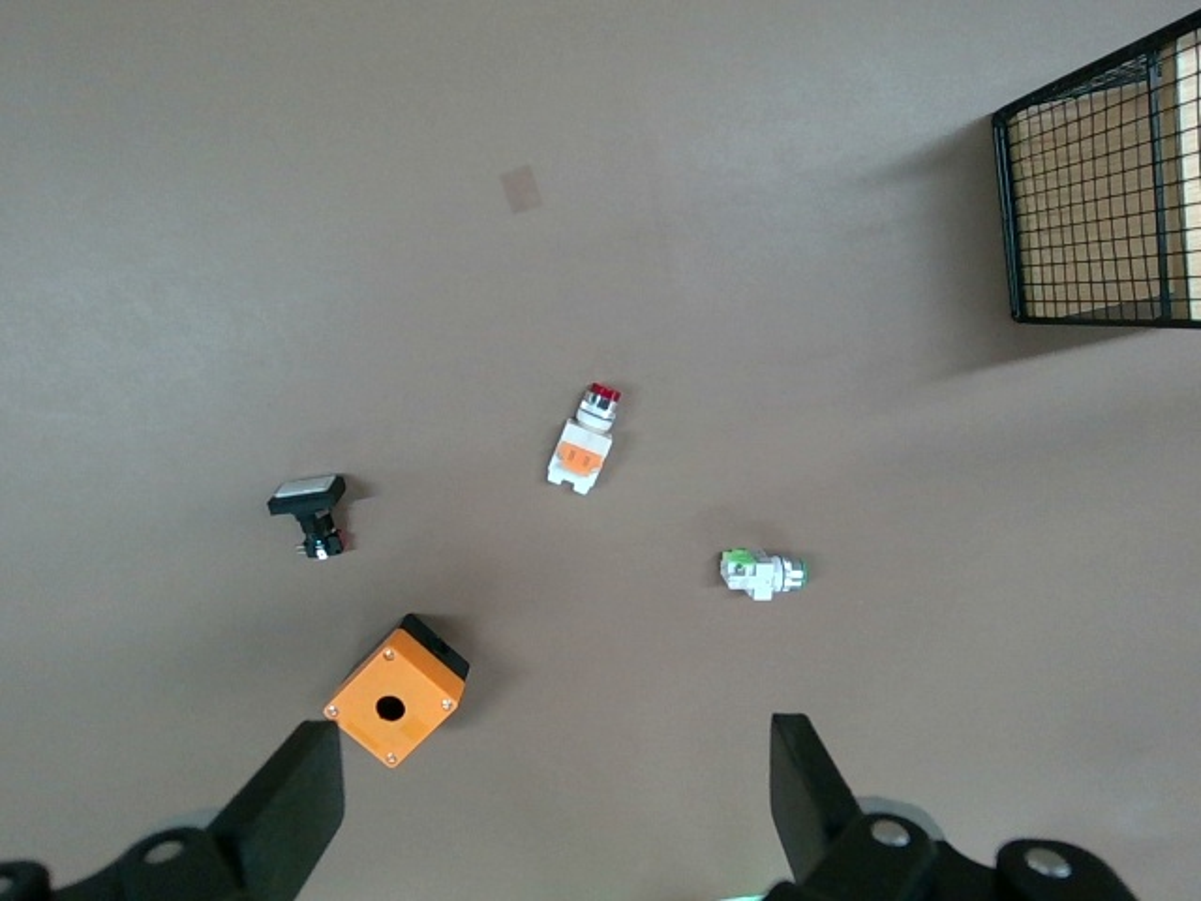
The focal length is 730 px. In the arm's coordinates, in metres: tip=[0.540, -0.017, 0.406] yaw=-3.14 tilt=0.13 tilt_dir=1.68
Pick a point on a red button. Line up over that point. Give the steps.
Red button: at (586, 436)
Going straight down, the gripper lands at: (584, 430)
Gap right in the picture ≈ 0.001 m
Gap up in the picture ≈ -0.005 m
Picture right, in the arm's axes = (cos(yaw), sin(yaw)) = (cos(-3.14), sin(-3.14)) = (-1.000, -0.002)
Picture up, in the arm's axes = (-sin(yaw), cos(yaw)) = (0.002, -1.000)
Move = gap right * picture right + gap up * picture up = 0.001 * (-1.000, -0.002) + (-0.005) * (0.002, -1.000) = (-0.001, 0.005) m
Goal = tip + move = (0.540, -0.017) + (-0.001, 0.005) = (0.539, -0.012) m
Distance to move = sqrt((-0.001)^2 + 0.005^2) = 0.005 m
Already lined up (within 0.02 m)? 0.005 < 0.02, so yes
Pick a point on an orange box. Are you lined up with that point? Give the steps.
Orange box: at (395, 693)
Going straight down, the gripper lands at: (584, 430)
Gap right in the picture ≈ -0.147 m
Gap up in the picture ≈ -0.192 m
Picture right, in the arm's axes = (cos(yaw), sin(yaw)) = (cos(-3.14), sin(-3.14)) = (-1.000, -0.002)
Picture up, in the arm's axes = (-sin(yaw), cos(yaw)) = (0.002, -1.000)
Move = gap right * picture right + gap up * picture up = -0.147 * (-1.000, -0.002) + (-0.192) * (0.002, -1.000) = (0.147, 0.192) m
Goal = tip + move = (0.540, -0.017) + (0.147, 0.192) = (0.687, 0.175) m
Distance to move = sqrt(0.147^2 + 0.192^2) = 0.242 m
Lined up (within 0.02 m)? 0.242 >= 0.02, so no
